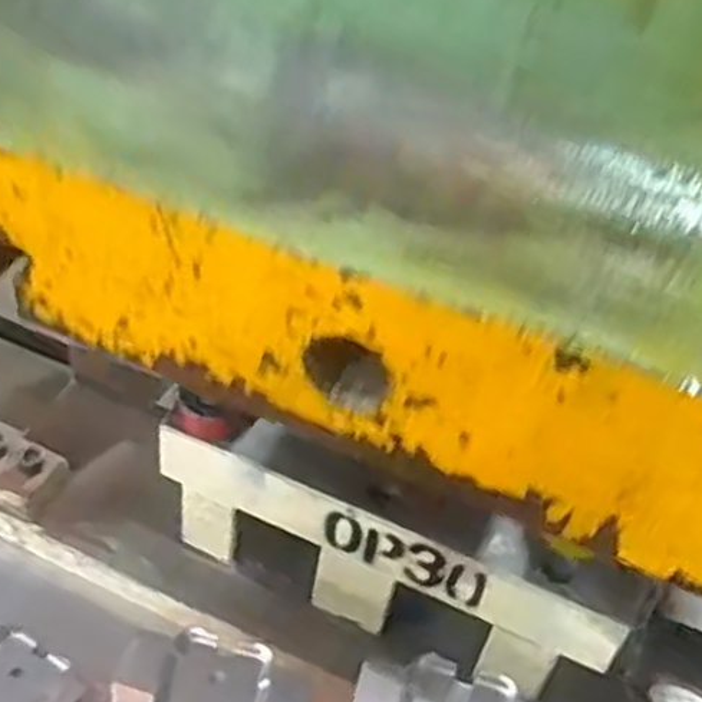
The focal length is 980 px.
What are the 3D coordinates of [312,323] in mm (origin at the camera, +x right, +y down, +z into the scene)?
(-13, -9, 323)

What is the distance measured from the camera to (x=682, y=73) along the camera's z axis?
0.31 meters

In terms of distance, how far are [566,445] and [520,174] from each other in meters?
0.09

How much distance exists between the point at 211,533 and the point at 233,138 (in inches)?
13.38

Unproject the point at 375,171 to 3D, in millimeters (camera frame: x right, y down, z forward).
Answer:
(7, -59, 331)

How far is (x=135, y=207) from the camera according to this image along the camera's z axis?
31.9cm

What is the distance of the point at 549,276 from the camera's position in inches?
12.07

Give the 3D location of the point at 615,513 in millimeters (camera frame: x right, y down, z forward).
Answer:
(83, 52, 320)

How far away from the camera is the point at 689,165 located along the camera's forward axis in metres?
0.32

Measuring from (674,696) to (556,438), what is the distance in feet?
1.14

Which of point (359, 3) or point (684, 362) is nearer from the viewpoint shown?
point (684, 362)

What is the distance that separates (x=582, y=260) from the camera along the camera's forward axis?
312 mm

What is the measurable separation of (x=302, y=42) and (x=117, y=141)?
0.07 meters

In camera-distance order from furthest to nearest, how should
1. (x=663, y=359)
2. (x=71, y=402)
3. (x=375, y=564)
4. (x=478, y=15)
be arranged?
(x=71, y=402), (x=375, y=564), (x=478, y=15), (x=663, y=359)

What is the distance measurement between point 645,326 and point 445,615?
0.36 m

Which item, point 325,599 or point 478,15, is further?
point 325,599

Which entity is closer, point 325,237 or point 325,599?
point 325,237

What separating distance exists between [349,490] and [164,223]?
31.0cm

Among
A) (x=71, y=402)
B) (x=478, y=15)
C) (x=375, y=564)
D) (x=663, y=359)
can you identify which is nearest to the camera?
(x=663, y=359)

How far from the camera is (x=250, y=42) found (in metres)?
0.35

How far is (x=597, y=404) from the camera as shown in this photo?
296 millimetres

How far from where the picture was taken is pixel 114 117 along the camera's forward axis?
340mm

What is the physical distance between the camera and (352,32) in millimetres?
339
